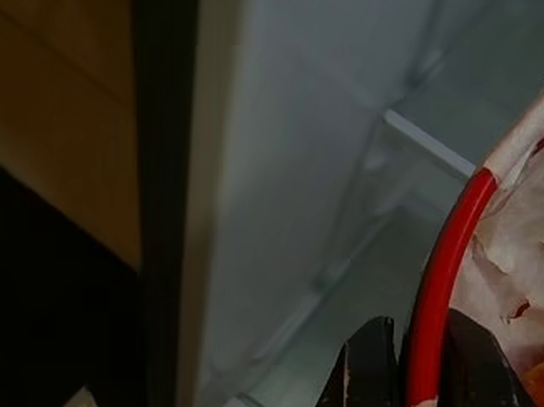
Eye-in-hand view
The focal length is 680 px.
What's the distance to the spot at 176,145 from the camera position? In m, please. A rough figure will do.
0.23 metres
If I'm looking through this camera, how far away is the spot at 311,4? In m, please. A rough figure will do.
0.20 metres
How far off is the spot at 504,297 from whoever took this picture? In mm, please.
130 millimetres
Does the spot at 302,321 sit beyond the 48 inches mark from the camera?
No
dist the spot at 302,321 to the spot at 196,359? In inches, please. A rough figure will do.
6 inches
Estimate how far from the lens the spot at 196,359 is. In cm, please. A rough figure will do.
36 centimetres
